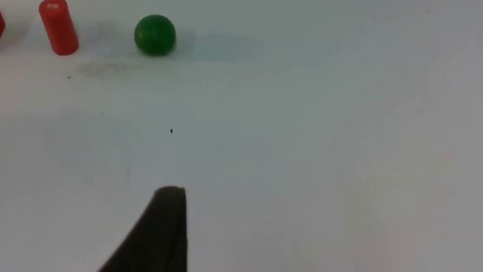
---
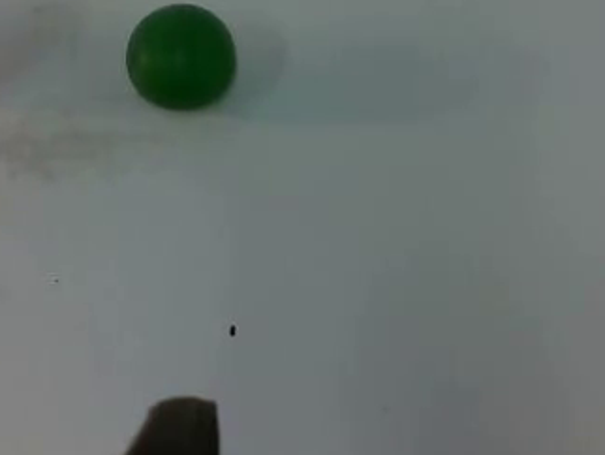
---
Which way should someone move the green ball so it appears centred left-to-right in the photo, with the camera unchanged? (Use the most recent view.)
Right.
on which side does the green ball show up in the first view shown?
Left.
